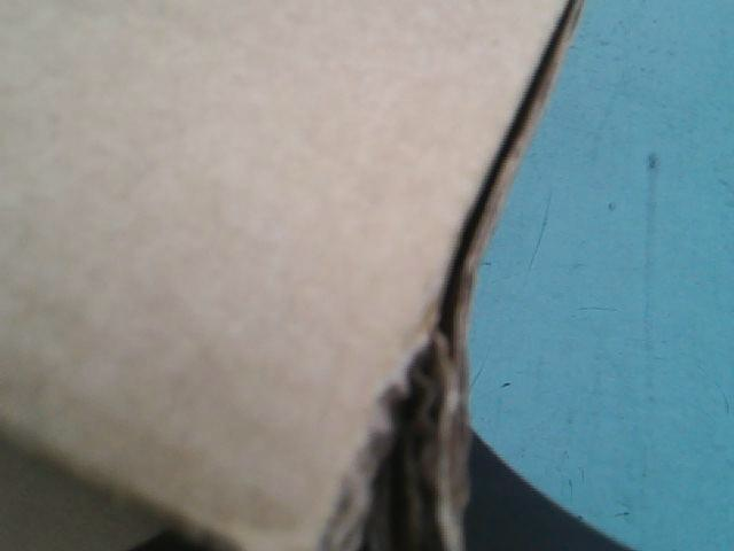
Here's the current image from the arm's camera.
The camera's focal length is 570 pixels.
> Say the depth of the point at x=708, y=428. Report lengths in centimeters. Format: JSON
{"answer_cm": 25.6}
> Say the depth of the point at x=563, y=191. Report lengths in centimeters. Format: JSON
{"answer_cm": 29.0}
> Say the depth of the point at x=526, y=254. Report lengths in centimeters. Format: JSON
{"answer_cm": 27.5}
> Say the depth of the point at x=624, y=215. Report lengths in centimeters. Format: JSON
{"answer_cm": 28.9}
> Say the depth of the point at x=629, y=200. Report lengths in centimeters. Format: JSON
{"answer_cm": 29.2}
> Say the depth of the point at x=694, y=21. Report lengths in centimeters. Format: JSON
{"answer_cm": 33.8}
